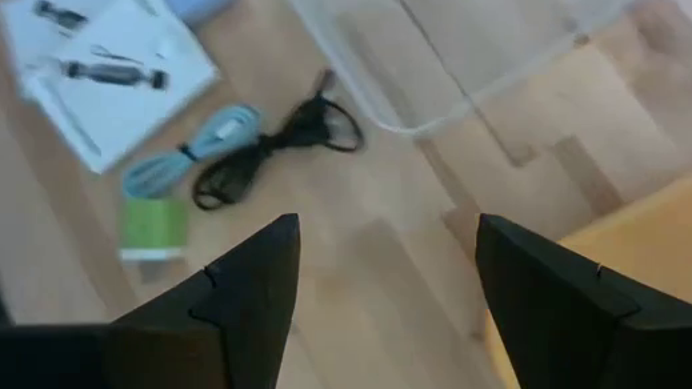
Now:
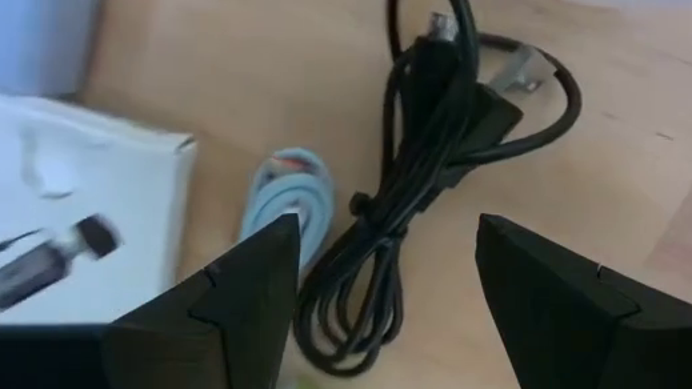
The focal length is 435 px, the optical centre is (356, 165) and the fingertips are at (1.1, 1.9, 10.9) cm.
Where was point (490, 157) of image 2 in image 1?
[322, 143]
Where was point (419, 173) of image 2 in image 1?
[293, 139]
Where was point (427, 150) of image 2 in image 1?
[300, 129]
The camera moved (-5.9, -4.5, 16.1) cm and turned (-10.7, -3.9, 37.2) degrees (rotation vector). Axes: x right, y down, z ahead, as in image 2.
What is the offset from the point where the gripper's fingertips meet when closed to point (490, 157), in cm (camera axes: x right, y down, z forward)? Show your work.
Match in image 1: (322, 143)
Lens distortion: small
With the camera's turn undone = (322, 143) rotated by (10.7, 3.9, -37.2) degrees = (317, 82)
Shift in x = 317 − 490 = -173 px
Pixels from centre = 317 − 356 = -39 px
Depth = (focal length × move right − pixels from centre × move ahead) ÷ shift = (435 × (-5.9) − (-39) × 16.1) ÷ (-173) = (-2566.5 − (-627.9)) ÷ (-173) = -1938.6 ÷ (-173) = 11.2 cm
Right of the camera = (x − centre x) × depth ÷ focal length = (490 − 356) × 11.2 ÷ 435 = 3.5 cm
Down from the camera = (y − centre y) × depth ÷ focal length = (157 − 165) × 11.2 ÷ 435 = -0.2 cm
From the fingertips = (right, down, depth) − fingertips = (3.5, -0.2, 11.2) − (1.1, 1.9, 10.9) = (2.4, -2.1, 0.3) cm
Between the fingers? no
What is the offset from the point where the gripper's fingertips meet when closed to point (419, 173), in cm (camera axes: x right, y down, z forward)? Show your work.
Match in image 1: (293, 139)
Lens distortion: small
With the camera's turn undone = (293, 139) rotated by (10.7, 3.9, -37.2) degrees = (291, 97)
Shift in x = 291 − 419 = -128 px
Pixels from centre = 291 − 356 = -65 px
Depth = (focal length × move right − pixels from centre × move ahead) ÷ shift = (435 × (-5.9) − (-65) × 16.1) ÷ (-128) = (-2566.5 − (-1046.5)) ÷ (-128) = -1520 ÷ (-128) = 11.9 cm
Right of the camera = (x − centre x) × depth ÷ focal length = (419 − 356) × 11.9 ÷ 435 = 1.7 cm
Down from the camera = (y − centre y) × depth ÷ focal length = (173 − 165) × 11.9 ÷ 435 = 0.2 cm
From the fingertips = (right, down, depth) − fingertips = (1.7, 0.2, 11.9) − (1.1, 1.9, 10.9) = (0.6, -1.7, 1.0) cm
Between the fingers? maybe
